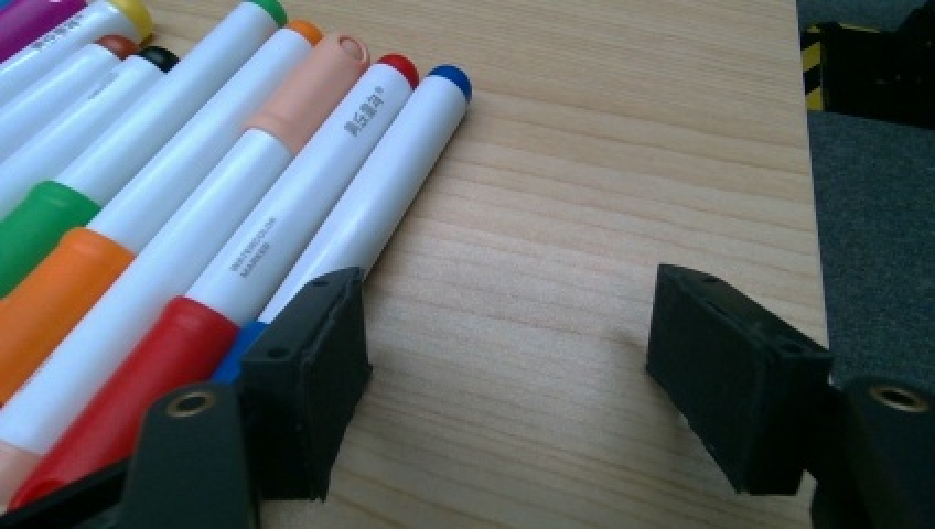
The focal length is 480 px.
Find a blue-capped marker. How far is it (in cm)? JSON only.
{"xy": [356, 232], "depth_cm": 10.7}
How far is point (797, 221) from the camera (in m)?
0.12
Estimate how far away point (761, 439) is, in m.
0.07
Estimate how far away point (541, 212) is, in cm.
12.6
